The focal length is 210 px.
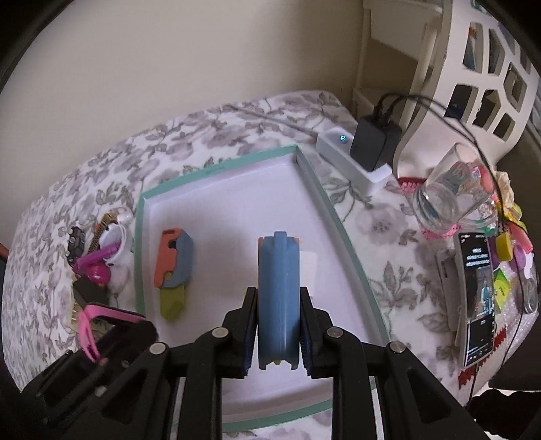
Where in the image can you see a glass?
(449,189)

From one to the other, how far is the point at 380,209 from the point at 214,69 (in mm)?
416

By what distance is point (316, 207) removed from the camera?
0.802ft

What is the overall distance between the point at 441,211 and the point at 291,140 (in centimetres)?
25.5

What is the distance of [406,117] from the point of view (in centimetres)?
25.7

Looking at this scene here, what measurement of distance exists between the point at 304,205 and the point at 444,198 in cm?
22.0

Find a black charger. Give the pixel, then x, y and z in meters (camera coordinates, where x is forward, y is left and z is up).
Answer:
(368,145), at (0.205, -0.108, 0.107)

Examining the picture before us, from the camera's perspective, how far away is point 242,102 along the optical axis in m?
0.371

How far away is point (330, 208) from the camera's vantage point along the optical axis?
0.716ft

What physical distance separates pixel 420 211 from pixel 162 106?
54.1 centimetres

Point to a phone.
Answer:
(478, 294)

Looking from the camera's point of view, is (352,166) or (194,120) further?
(194,120)

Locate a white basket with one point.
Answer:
[479, 61]

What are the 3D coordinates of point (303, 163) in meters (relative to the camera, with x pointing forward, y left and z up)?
(0.255, -0.037, 0.097)

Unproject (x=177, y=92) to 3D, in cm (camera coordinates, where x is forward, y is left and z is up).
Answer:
(33.6, 21.2, 31.9)

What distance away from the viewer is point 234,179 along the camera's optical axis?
0.271 meters

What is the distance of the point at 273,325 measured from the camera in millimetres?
86

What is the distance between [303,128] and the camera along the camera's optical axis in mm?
317

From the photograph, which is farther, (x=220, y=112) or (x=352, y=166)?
(x=220, y=112)

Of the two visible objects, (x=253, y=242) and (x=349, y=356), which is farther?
(x=253, y=242)

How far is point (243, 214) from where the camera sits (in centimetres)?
24.6
